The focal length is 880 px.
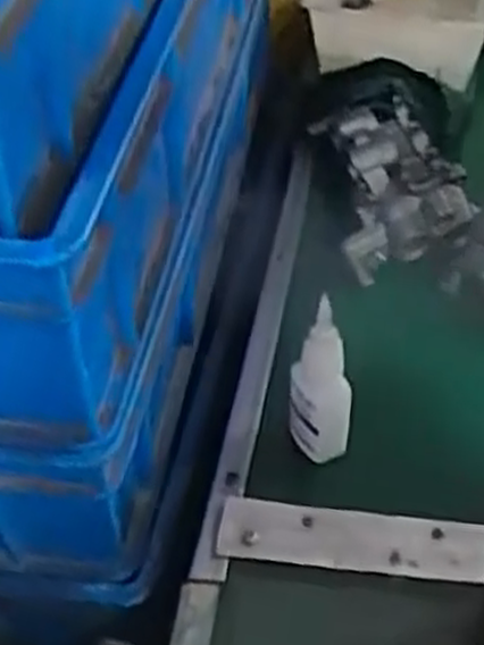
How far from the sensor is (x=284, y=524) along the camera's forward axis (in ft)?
1.469

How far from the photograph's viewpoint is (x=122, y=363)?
439 mm

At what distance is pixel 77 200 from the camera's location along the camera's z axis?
0.341 m

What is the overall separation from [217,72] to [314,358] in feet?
0.846

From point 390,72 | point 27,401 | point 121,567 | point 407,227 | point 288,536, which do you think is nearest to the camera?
point 27,401

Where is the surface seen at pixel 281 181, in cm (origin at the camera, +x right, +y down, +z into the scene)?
(3.6, -12.6, 80.3)

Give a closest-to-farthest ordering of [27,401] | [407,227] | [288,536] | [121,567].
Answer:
[27,401] < [288,536] < [121,567] < [407,227]

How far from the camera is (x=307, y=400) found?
17.91 inches

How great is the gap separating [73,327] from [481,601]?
0.774ft

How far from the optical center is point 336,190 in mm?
687

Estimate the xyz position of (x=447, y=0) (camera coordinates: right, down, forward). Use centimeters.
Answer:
(20.2, -31.4, 87.3)

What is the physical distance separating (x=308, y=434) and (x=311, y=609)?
0.095 meters

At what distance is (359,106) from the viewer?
28.46 inches

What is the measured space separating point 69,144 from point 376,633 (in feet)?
0.848

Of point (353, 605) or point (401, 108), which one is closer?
point (353, 605)

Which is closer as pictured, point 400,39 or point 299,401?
point 299,401

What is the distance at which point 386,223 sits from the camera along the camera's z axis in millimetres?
597

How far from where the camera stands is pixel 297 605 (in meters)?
0.415

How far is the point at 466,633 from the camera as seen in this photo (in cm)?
40.7

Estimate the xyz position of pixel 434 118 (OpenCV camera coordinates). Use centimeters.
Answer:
(15.1, -15.9, 69.1)

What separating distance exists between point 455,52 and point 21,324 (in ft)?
1.567

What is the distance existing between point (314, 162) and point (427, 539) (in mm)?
370

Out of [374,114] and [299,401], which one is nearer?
[299,401]
